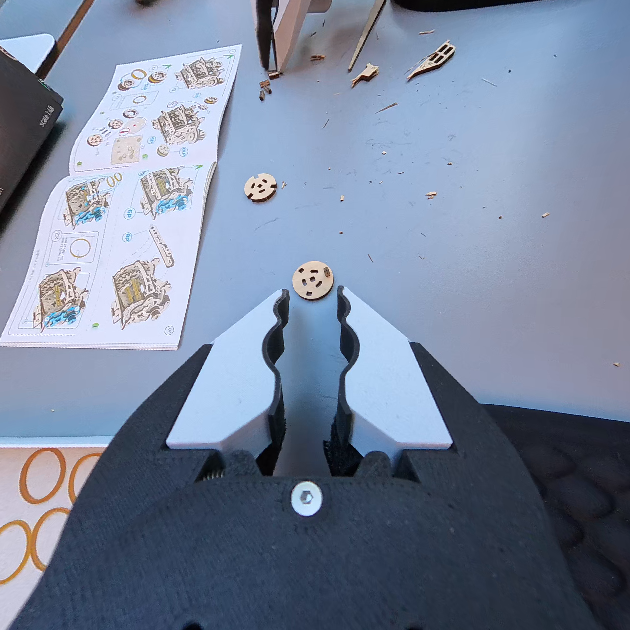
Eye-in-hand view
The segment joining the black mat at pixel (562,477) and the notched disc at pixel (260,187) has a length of 23.0cm.
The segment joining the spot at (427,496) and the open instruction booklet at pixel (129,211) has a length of 25.3cm.
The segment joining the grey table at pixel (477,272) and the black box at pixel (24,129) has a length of 38.2cm.
